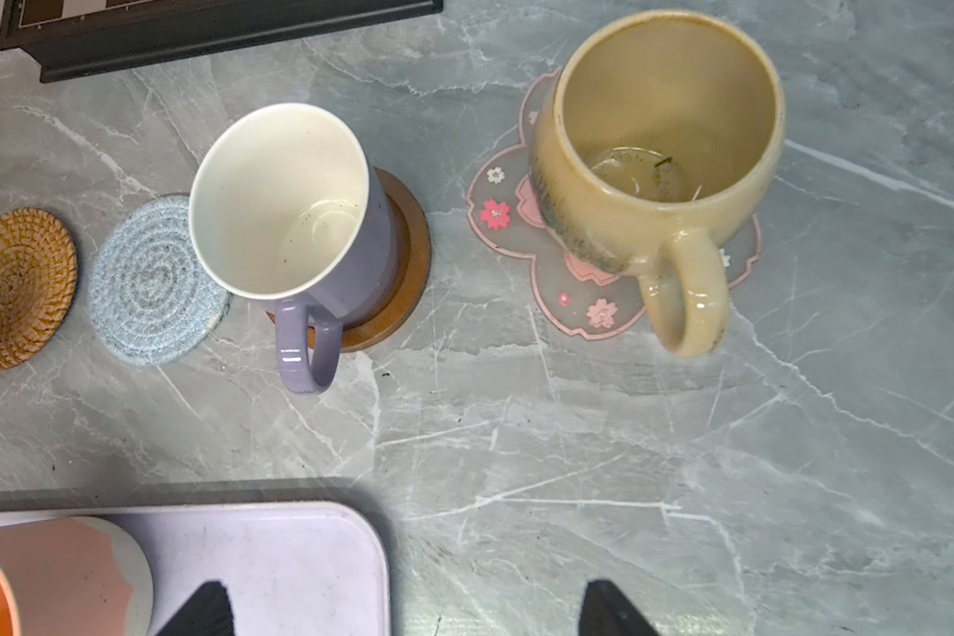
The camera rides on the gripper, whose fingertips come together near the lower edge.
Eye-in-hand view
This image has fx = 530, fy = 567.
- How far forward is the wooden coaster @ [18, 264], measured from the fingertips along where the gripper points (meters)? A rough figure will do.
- roughly 0.29 meters
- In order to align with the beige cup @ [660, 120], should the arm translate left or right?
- right
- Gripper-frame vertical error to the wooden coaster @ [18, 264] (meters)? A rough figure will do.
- down by 0.06 meters
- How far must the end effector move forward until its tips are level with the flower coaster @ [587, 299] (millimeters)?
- roughly 195 millimeters
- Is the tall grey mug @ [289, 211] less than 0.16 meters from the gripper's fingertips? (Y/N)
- N
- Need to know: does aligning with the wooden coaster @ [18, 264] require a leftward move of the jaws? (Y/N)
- Y
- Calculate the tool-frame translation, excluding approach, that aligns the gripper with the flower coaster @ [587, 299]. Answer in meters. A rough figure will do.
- right by 0.10 meters and down by 0.04 meters
